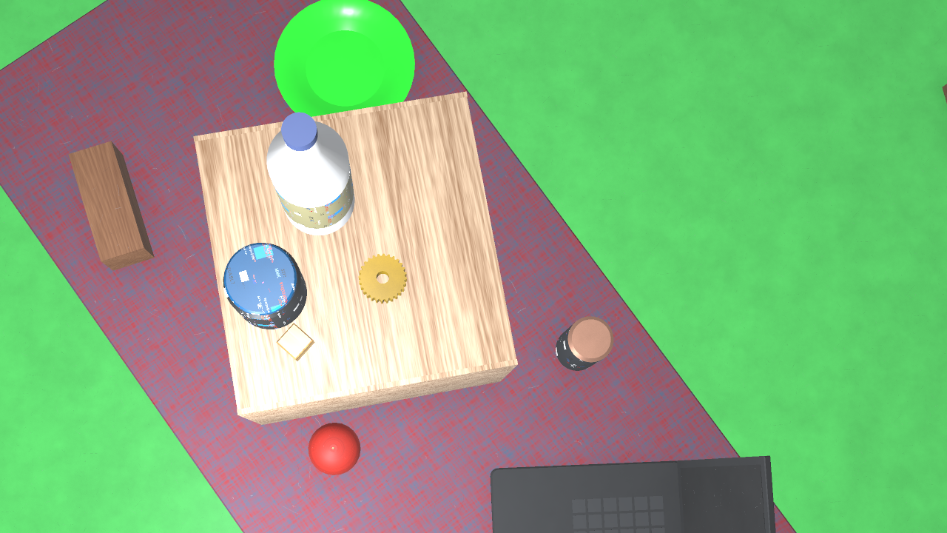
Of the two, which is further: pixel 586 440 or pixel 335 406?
pixel 586 440

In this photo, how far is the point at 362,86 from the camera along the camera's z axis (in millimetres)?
1758

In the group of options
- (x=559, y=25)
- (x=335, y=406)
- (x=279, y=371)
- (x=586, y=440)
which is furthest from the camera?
(x=559, y=25)

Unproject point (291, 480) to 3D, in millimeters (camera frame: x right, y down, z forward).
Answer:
(-220, 258, 1683)

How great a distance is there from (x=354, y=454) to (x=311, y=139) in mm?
573

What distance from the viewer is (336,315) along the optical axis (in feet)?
4.786

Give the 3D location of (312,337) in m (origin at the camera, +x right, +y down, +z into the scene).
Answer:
(-0.168, 0.074, 1.454)

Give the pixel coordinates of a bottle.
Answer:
(311, 175)

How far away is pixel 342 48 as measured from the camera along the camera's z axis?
1.764 meters

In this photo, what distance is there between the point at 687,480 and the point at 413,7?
3.880ft

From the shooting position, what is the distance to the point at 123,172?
5.532 ft

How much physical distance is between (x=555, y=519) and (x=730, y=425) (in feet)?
2.758

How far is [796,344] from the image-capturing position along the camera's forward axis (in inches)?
97.31

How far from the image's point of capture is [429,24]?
252.5 centimetres

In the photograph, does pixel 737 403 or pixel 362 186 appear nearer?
pixel 362 186

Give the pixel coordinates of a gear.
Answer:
[377, 269]

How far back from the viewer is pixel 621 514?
1685 mm

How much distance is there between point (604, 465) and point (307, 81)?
1.987 feet

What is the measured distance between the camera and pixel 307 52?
1760 millimetres
